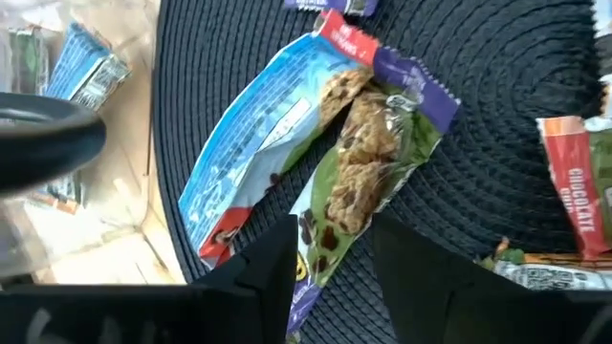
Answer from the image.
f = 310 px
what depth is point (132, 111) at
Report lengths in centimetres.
17.9 cm
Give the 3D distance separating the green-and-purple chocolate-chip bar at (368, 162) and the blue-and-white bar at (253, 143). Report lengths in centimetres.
4.6 cm
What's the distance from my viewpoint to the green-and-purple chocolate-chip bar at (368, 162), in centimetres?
10.9 cm
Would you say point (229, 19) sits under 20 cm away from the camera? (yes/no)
yes
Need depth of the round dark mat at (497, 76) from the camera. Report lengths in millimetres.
99 mm
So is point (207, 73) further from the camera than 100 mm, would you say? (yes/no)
yes
